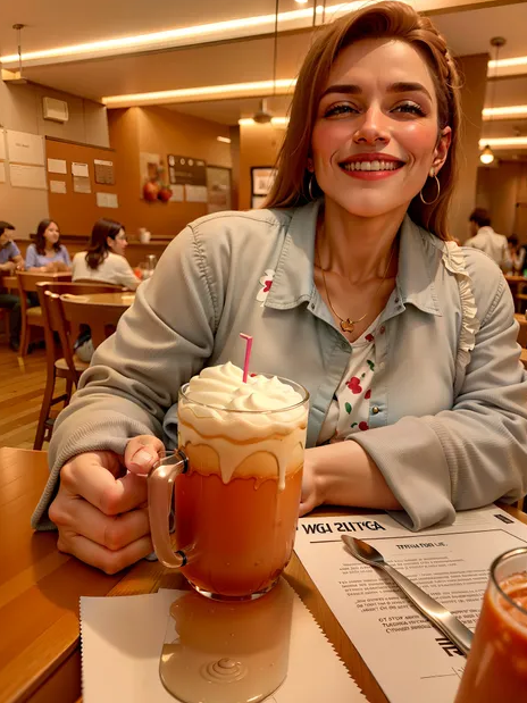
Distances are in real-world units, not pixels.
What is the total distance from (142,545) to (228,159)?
461 inches

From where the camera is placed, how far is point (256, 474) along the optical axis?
0.58m

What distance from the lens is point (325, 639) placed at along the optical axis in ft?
1.83

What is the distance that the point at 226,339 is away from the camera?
1132 millimetres

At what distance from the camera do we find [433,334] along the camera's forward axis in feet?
3.72

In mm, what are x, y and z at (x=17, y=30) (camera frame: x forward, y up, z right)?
(6271, 3855, -2949)

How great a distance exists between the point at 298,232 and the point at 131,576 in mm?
809

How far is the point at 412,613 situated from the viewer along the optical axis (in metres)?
0.61

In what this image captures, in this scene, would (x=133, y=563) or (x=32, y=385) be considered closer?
(x=133, y=563)

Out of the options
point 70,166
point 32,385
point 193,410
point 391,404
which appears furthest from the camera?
point 70,166

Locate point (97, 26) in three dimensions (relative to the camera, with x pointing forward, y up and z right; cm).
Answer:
(619, 385, -197)

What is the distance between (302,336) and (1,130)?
8.12 meters

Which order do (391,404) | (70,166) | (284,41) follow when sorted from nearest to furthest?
(391,404) < (284,41) < (70,166)

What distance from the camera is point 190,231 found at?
1.16m

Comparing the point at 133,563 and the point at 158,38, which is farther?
the point at 158,38

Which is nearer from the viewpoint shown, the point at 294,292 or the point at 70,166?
the point at 294,292

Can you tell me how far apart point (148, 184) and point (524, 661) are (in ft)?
33.5

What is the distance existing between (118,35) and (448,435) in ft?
23.7

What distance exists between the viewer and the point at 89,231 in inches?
357

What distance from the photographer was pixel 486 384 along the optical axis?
1113 mm

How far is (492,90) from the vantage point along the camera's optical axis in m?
7.93

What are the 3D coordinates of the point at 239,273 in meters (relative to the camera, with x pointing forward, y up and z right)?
(1.14, 0.17, -0.05)

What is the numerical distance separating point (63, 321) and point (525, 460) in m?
2.47
